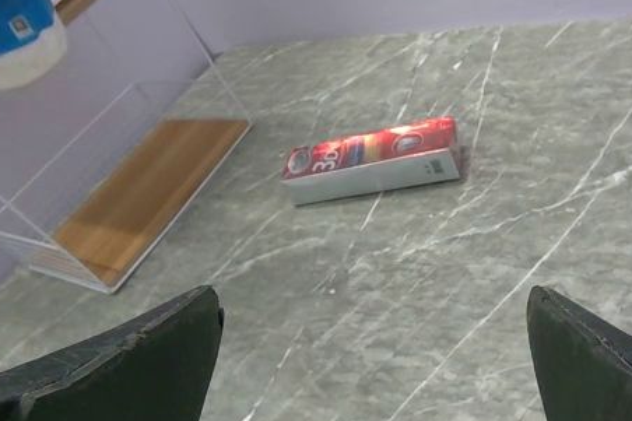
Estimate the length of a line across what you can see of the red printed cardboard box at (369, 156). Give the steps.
True size ≈ 6.7 cm
Edges: (365, 132), (375, 190)
Apparent size = sqrt((375 - 365)^2 + (190 - 132)^2) = 59 px
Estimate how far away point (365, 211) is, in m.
0.583
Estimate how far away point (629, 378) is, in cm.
8.5
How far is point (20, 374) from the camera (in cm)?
8.7
